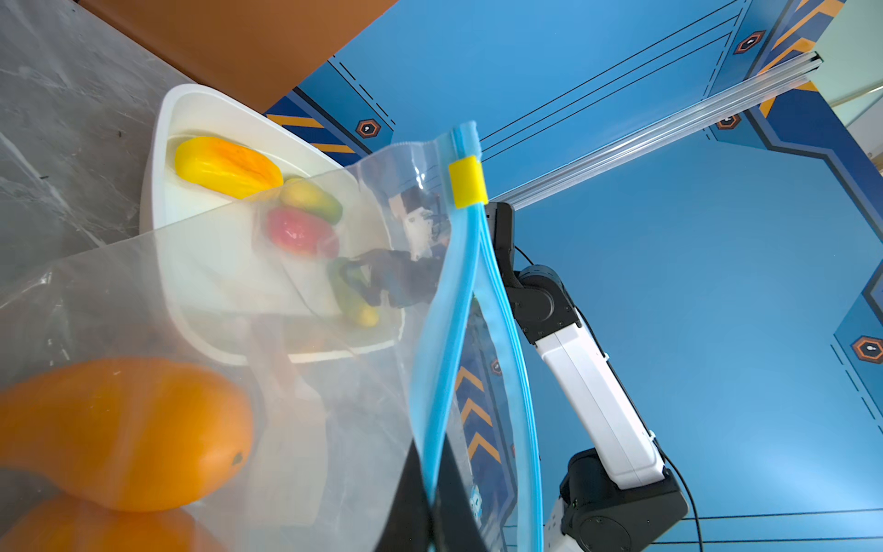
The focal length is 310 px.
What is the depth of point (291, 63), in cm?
44.0
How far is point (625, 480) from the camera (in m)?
0.34
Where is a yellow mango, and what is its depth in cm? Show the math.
Location: (213, 163)
Opposite edges: (220, 192), (237, 145)
Apparent size = sqrt((237 - 220)**2 + (192 - 145)**2) = 50 px
True size ~ 5.8 cm
Distance = focal length * true size / apparent size = 310 * 5.8 / 50 = 36.0 cm
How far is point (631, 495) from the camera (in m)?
0.33
